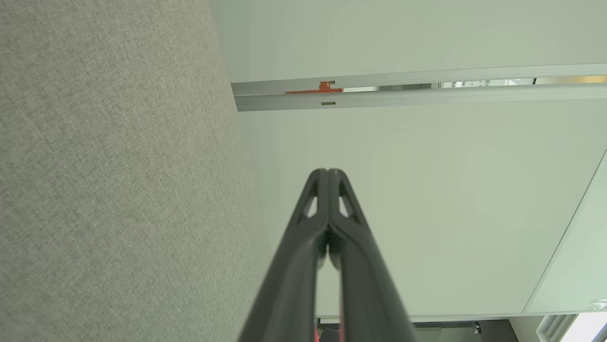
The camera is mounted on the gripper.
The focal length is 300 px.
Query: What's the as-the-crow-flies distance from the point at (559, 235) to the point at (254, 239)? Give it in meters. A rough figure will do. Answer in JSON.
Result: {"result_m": 0.97}
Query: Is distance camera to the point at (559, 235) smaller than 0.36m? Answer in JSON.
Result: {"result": false}
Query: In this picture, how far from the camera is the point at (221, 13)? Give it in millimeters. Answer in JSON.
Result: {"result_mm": 648}
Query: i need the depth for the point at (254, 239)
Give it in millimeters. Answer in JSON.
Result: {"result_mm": 468}
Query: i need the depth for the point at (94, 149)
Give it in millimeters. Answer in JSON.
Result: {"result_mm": 183}
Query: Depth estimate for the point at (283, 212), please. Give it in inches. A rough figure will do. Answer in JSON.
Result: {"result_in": 38}
